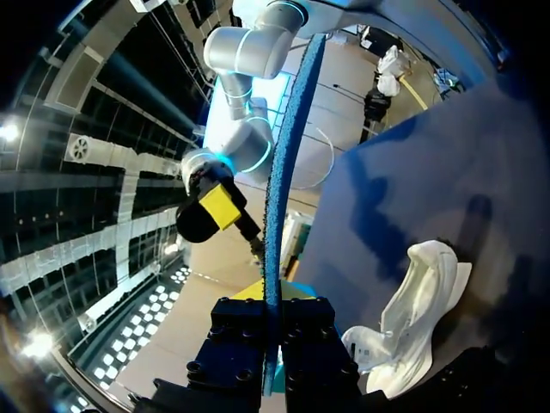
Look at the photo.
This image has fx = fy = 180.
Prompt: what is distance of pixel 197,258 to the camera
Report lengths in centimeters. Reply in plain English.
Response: The camera is 252 cm from pixel 197,258.

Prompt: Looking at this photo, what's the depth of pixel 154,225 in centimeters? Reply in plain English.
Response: Depth: 572 cm.

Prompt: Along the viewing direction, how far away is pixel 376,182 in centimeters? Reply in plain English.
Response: 49 cm or so.

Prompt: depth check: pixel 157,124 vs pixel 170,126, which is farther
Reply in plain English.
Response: Pixel 170,126, I'd say.

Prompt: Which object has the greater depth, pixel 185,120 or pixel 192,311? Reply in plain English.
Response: Looks like pixel 185,120.

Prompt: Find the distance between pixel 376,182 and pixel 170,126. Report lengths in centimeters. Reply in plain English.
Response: About 664 cm apart.

